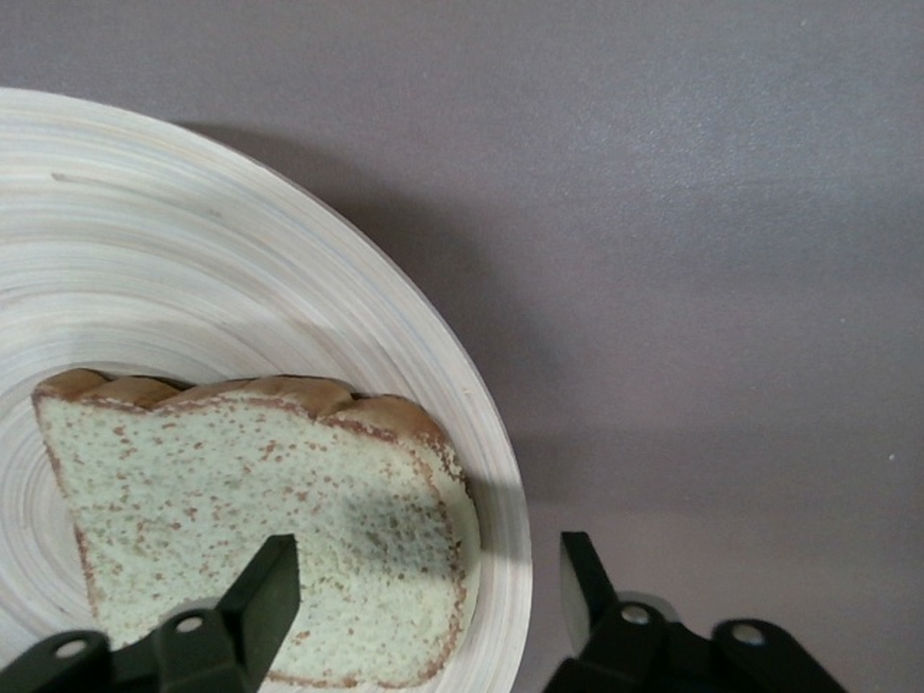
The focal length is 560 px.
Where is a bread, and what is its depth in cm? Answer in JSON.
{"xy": [178, 480], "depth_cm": 17.3}
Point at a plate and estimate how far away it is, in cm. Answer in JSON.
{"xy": [162, 256], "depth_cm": 16.6}
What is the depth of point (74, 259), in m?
0.168
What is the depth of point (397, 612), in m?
0.177
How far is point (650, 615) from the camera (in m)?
0.108
